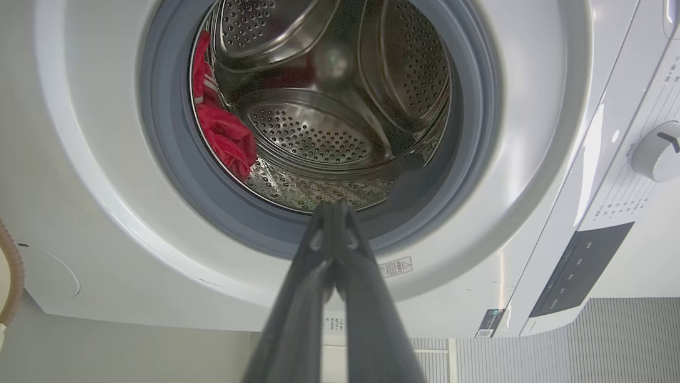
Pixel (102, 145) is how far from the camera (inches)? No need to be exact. Approx. 13 inches.
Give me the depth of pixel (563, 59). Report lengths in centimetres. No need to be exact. Approx. 26 centimetres.
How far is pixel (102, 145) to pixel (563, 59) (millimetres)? Approx. 455 millimetres.
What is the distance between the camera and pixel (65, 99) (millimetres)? Approx. 296 millimetres.
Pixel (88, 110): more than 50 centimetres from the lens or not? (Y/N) N.
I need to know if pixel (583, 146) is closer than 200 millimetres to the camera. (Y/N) N.
